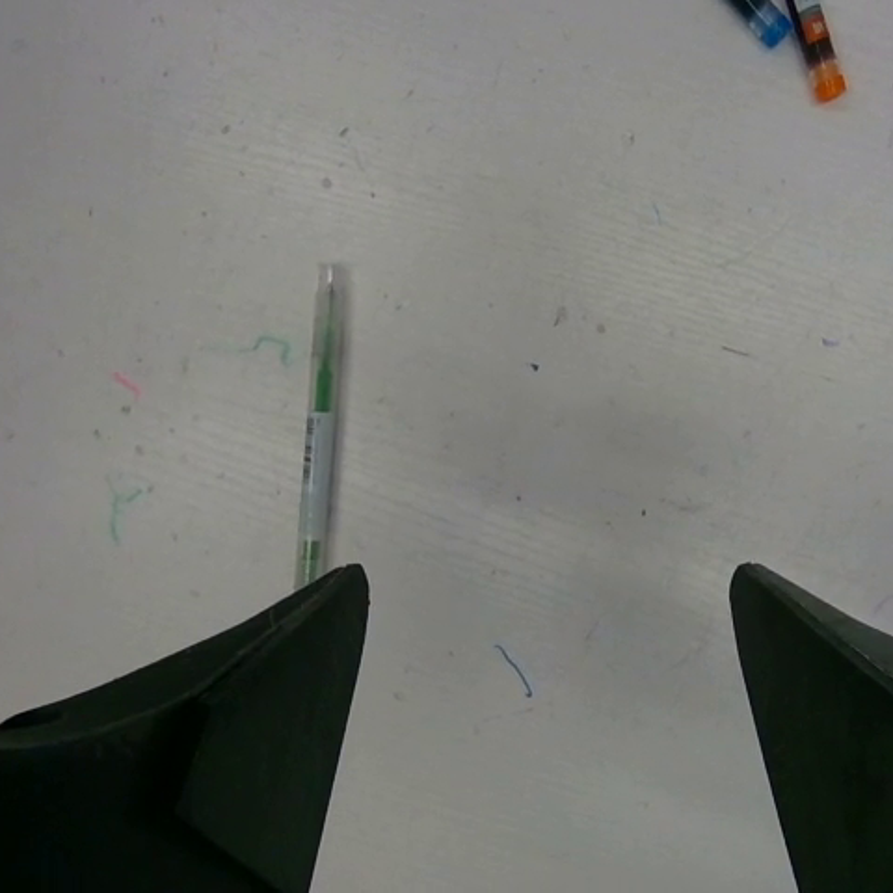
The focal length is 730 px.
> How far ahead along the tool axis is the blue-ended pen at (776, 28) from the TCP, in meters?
roughly 0.177m
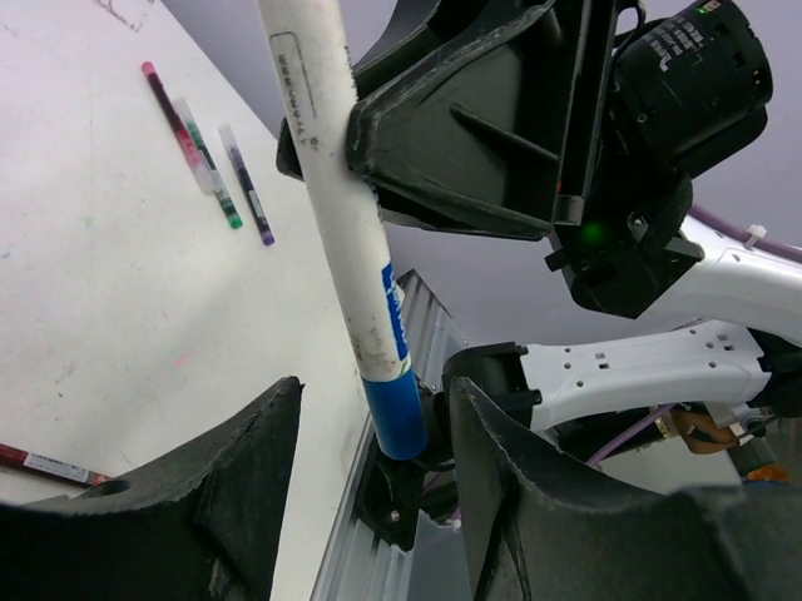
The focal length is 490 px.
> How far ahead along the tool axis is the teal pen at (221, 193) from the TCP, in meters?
roughly 0.299m
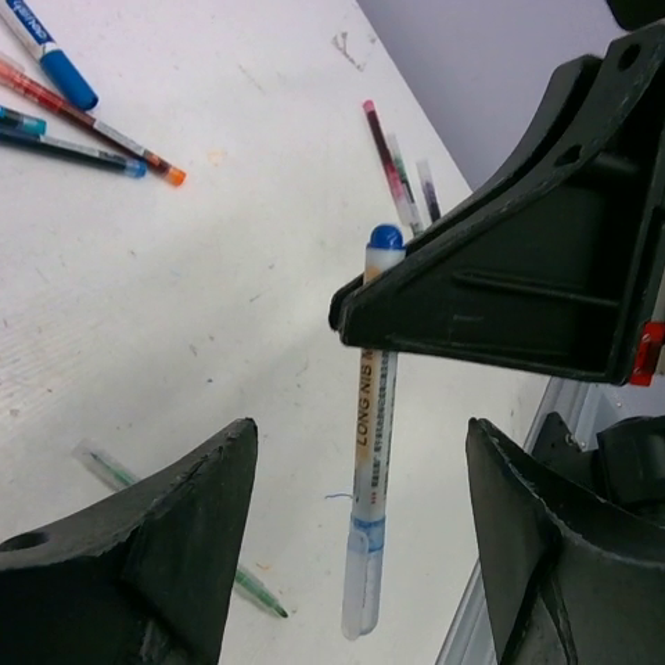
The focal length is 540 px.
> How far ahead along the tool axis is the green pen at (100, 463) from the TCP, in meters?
roughly 0.047m
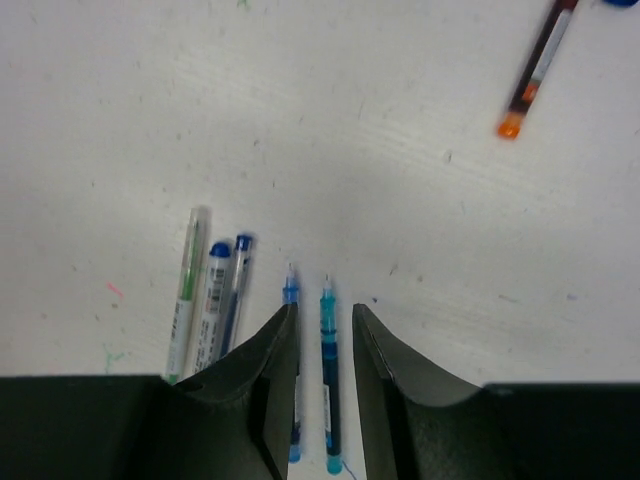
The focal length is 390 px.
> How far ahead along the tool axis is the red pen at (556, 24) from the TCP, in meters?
roughly 0.111m
